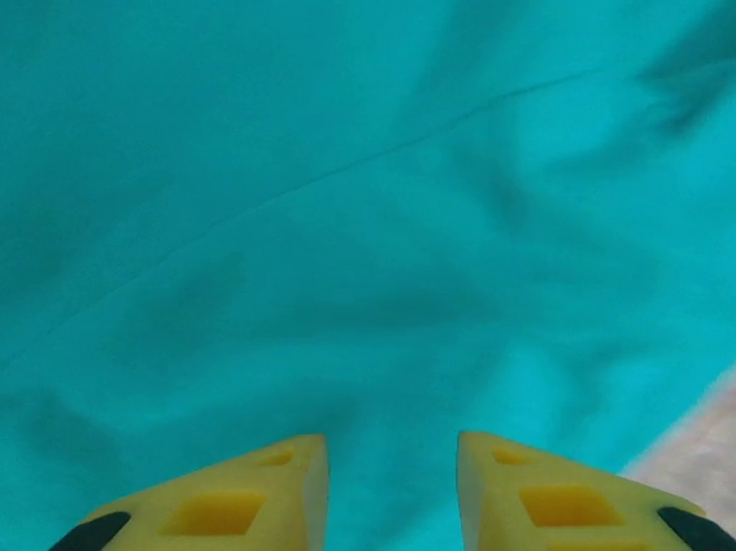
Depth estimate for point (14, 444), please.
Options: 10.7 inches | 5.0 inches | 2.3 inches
5.0 inches
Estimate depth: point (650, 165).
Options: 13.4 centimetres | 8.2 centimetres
13.4 centimetres
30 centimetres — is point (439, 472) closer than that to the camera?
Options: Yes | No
Yes
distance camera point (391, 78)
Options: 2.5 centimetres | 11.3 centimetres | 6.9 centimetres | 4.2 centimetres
11.3 centimetres
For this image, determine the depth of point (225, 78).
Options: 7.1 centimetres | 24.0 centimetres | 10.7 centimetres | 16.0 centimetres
10.7 centimetres
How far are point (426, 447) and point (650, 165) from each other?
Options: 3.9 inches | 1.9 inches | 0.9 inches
3.9 inches
